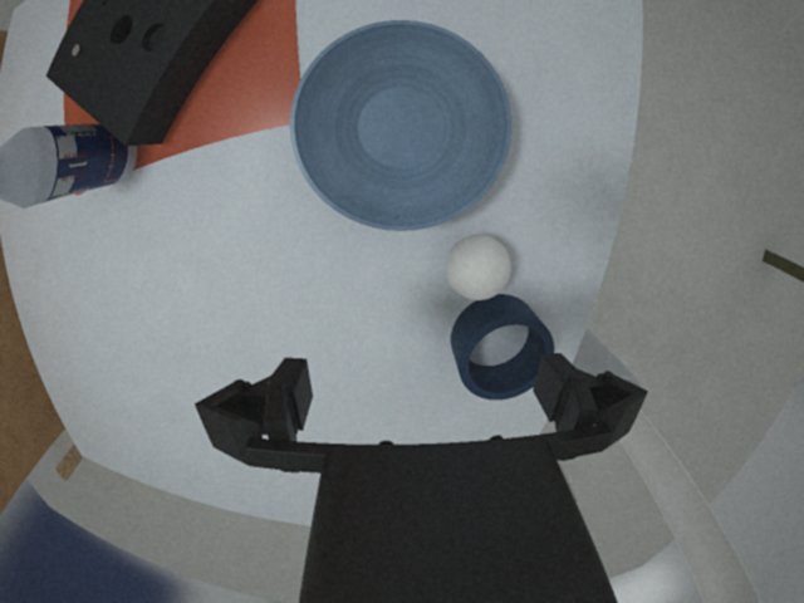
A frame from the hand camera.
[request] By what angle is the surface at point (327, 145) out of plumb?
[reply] 49°
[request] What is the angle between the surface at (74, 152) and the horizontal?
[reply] 90°
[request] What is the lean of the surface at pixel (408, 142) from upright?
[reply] 90°
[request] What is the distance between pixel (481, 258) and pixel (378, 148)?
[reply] 12 cm
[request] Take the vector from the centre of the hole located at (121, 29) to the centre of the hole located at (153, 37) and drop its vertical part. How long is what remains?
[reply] 5 cm
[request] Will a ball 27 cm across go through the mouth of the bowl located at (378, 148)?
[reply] Nope
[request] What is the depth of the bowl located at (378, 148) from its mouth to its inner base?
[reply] 4 cm
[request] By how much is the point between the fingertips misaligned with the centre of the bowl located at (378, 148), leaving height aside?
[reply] 12 cm
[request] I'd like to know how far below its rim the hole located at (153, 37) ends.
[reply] 1 cm
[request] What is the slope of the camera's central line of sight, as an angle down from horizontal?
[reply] 66°
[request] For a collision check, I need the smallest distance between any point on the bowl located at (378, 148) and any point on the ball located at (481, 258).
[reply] 3 cm
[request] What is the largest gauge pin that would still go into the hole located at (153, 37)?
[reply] 3 cm
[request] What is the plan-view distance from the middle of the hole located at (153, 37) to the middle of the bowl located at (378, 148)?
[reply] 23 cm
